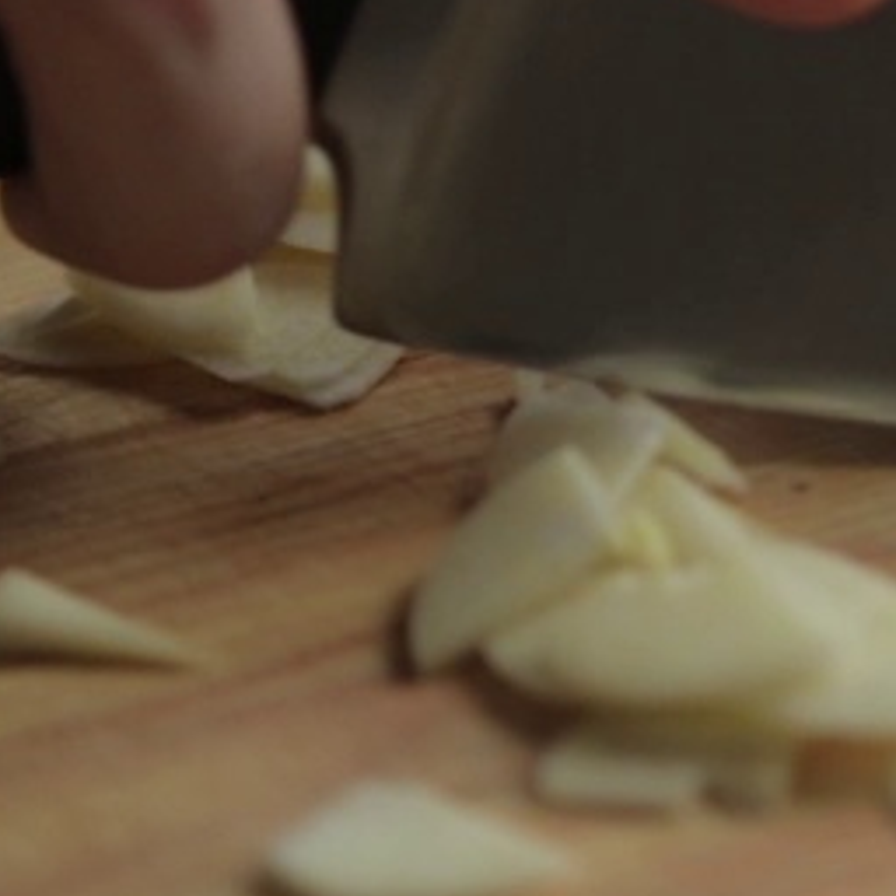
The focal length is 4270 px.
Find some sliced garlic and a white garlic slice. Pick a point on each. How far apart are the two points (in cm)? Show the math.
Sliced garlic: pixel (670, 638), depth ~ 28.2 cm
White garlic slice: pixel (407, 855), depth ~ 27.4 cm
Difference in the image plane ~ 2.1 cm
Depth difference = 28.2 - 27.4 = 0.8 cm
Straight-line distance = sqrt(difference in the image plane**2 + depth difference**2) = sqrt(2.1**2 + 0.8**2) = 2.2 cm
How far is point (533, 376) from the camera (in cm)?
31.6
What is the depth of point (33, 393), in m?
0.319
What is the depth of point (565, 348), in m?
0.310
